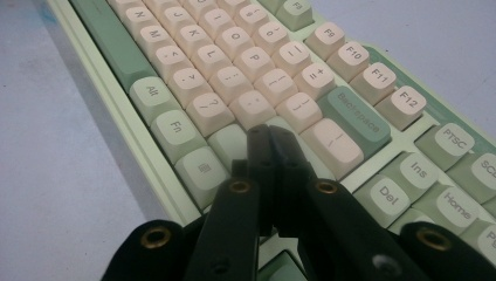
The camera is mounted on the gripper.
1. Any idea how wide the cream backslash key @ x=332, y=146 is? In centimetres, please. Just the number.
1.7
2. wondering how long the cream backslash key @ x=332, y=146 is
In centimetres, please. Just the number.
2.5
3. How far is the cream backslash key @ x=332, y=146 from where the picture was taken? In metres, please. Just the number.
0.114
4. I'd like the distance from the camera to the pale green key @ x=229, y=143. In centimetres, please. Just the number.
11.1
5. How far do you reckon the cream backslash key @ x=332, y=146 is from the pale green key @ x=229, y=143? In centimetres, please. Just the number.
4.6
